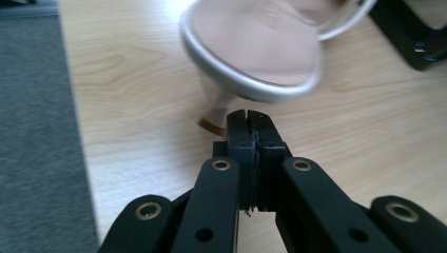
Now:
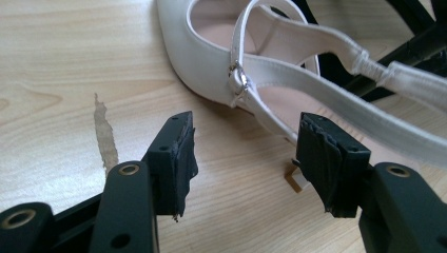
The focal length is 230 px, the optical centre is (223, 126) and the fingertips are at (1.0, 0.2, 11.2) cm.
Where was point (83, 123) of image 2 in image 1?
[189, 76]
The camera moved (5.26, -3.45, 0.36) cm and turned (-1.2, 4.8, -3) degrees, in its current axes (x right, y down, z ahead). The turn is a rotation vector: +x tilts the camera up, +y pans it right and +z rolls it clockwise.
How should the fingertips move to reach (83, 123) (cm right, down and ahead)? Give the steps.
Match in image 1: (189, 76)
Lens distortion: small
With the camera's turn undone = (189, 76) rotated by (1.2, -4.8, 3) degrees = (172, 68)
Shift in x = 172 − 83 = 89 px
Pixels from centre = 172 − 223 = -51 px
Depth = (focal length × move right − pixels from centre × move ahead) ÷ shift = (230 × 5.26 − (-51) × 0.36) ÷ 89 = (1209.8 − (-18.36)) ÷ 89 = 1228.16 ÷ 89 = 13.8 cm
Right of the camera = (x − centre x) × depth ÷ focal length = (83 − 223) × 13.8 ÷ 230 = -8.4 cm
Down from the camera = (y − centre y) × depth ÷ focal length = (123 − 126) × 13.8 ÷ 230 = -0.2 cm
From the fingertips = (right, down, depth) − fingertips = (-8.4, -0.2, 13.8) − (1.0, 0.2, 11.2) = (-9.4, -0.4, 2.6) cm
Between the fingers? no
